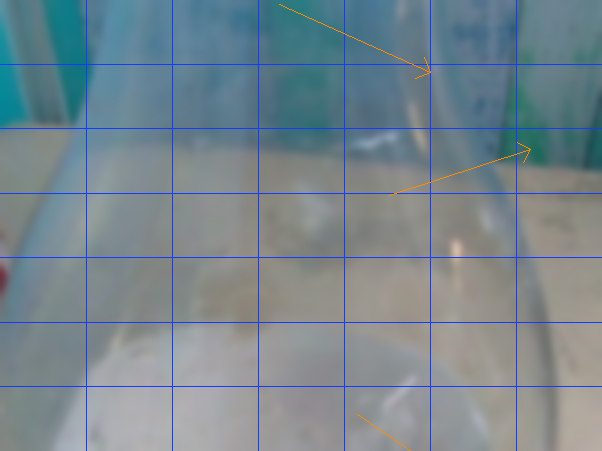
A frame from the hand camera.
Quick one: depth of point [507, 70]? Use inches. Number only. 24.4
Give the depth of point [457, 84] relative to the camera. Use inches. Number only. 24.4
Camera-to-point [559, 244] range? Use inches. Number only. 18.0
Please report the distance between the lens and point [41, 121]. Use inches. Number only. 31.6
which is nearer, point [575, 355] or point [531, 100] point [575, 355]
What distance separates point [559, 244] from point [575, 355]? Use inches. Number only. 5.1
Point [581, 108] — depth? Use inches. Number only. 24.2
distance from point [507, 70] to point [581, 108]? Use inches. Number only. 3.1
